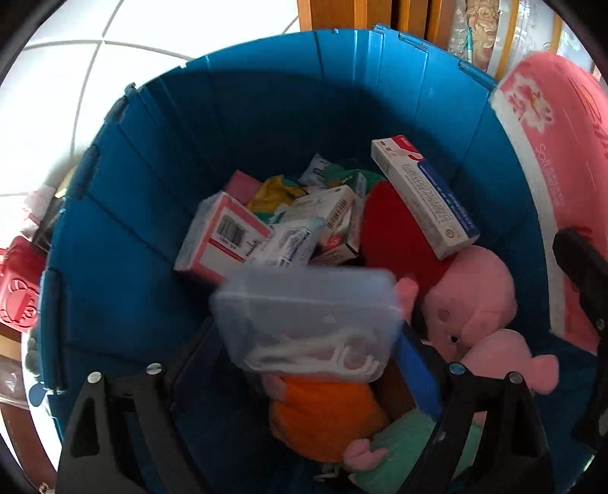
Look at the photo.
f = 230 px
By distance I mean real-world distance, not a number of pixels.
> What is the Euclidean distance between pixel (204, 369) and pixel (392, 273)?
172 mm
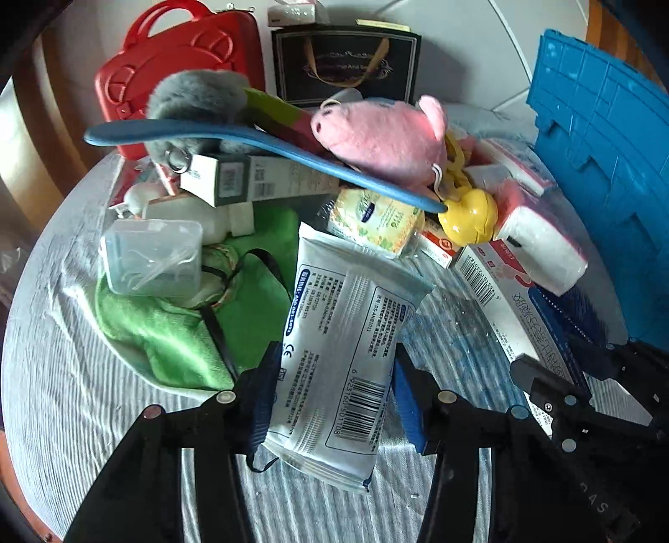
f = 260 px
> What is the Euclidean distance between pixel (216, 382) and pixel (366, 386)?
112 mm
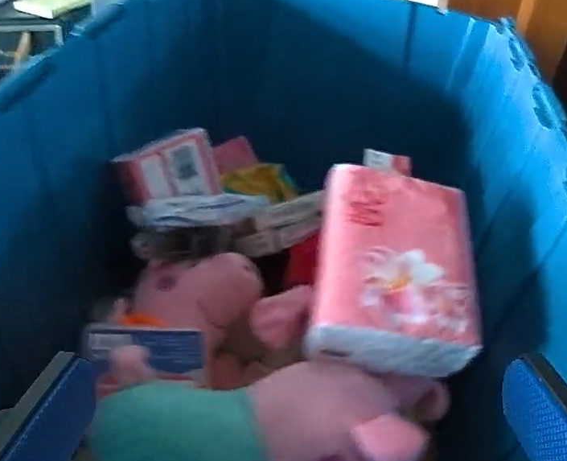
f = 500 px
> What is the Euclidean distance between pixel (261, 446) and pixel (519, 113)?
344 mm
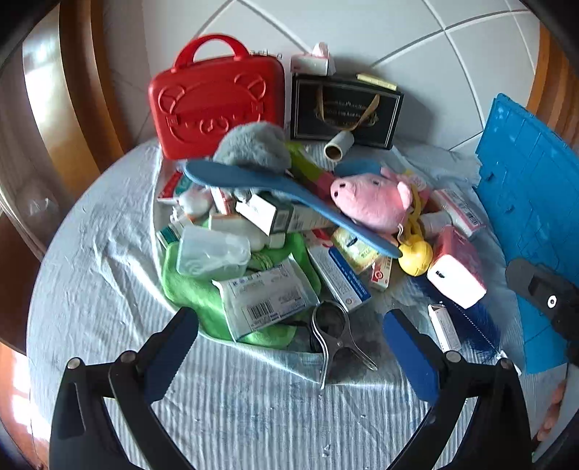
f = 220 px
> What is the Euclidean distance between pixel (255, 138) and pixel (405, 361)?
243 mm
